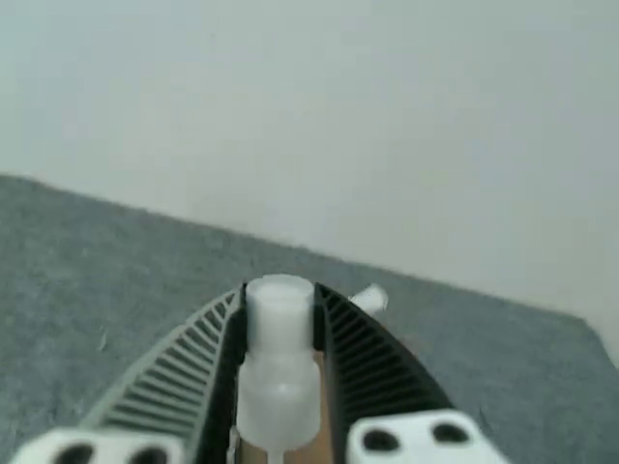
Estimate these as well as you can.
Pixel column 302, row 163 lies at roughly 57.2 cm from the camera.
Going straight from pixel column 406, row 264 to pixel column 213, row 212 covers 30.4 cm.
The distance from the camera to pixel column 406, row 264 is 67.8 cm.
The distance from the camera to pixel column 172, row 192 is 58.9 cm.
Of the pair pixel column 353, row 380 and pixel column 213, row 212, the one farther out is pixel column 213, row 212.
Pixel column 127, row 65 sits 47.2 cm from the camera.
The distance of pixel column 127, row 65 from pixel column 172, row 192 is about 17.2 cm.
